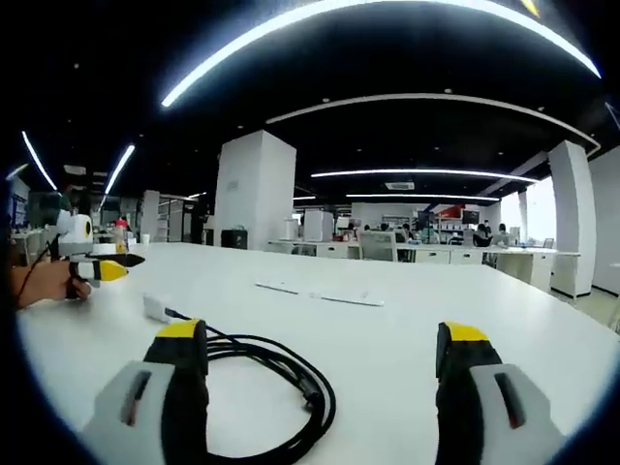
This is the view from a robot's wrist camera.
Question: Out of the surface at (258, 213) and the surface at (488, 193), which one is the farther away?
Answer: The surface at (488, 193)

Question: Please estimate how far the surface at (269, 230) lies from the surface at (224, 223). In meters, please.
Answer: Approximately 0.84 m

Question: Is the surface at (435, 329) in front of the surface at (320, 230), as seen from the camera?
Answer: Yes

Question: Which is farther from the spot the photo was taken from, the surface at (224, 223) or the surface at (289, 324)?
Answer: The surface at (224, 223)

